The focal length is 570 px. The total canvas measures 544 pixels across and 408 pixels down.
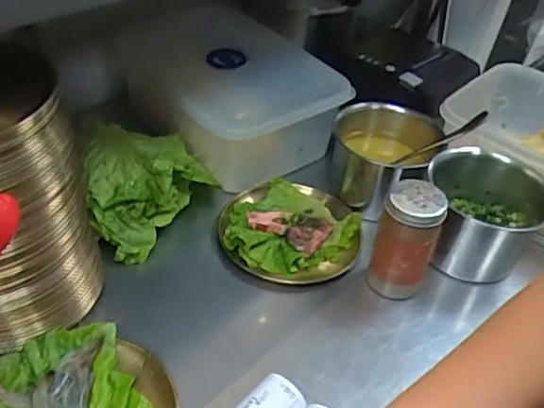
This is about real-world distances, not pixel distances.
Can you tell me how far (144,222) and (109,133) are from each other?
0.150 m

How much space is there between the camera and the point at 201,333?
1.875 ft

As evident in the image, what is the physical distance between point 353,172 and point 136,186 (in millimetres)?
275

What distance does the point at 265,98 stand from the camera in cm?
87.7

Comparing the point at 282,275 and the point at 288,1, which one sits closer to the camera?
the point at 282,275

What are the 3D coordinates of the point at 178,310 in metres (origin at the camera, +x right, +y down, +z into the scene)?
(-0.099, 0.112, 0.596)

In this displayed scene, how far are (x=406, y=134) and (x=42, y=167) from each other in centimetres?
45.4

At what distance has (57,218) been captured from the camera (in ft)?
1.721

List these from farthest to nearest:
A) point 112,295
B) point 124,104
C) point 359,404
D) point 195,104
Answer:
point 124,104
point 195,104
point 112,295
point 359,404

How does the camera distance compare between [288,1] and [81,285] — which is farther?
[288,1]

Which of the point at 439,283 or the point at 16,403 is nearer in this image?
the point at 16,403

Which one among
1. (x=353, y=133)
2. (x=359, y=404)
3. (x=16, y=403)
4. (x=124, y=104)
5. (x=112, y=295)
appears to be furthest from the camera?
(x=124, y=104)

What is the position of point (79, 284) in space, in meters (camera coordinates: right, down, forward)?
(-0.202, 0.085, 0.593)

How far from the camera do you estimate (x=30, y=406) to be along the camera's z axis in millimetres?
464

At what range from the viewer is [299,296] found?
0.611 m

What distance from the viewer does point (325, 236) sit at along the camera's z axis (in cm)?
67.3

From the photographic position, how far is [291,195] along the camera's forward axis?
722 millimetres

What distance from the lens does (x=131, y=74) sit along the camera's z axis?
32.61 inches

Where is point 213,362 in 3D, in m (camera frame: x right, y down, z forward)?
(-0.056, 0.154, 0.551)

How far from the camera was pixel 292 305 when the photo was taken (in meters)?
0.602

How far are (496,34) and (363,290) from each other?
23.33 inches

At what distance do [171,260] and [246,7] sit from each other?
57.5 centimetres

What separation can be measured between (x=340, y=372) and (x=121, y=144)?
38.3 cm
